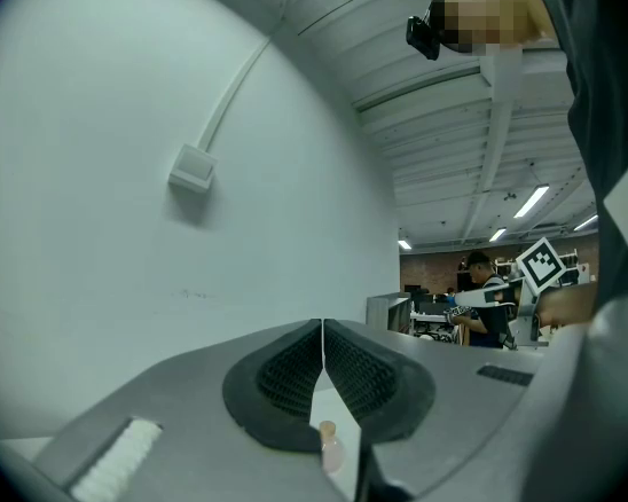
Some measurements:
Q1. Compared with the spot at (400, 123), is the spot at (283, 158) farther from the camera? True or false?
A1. False

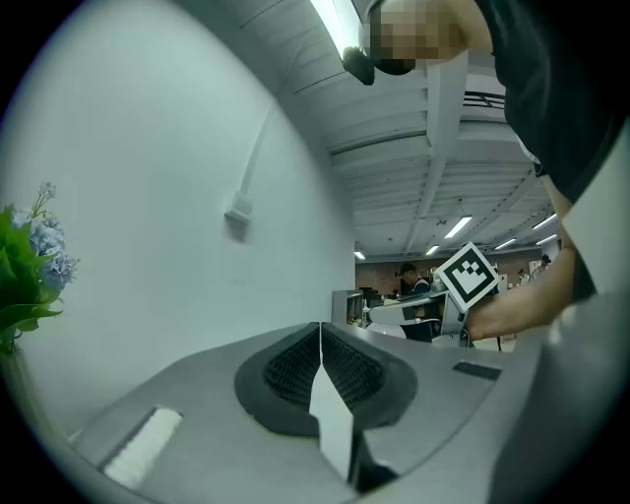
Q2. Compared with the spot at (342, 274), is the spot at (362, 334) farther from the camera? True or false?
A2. False

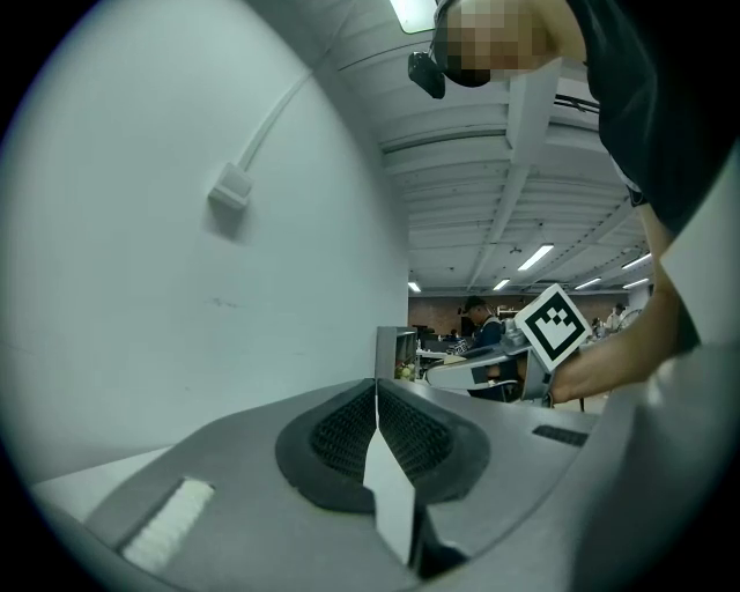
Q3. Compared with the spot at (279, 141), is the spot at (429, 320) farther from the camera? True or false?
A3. True

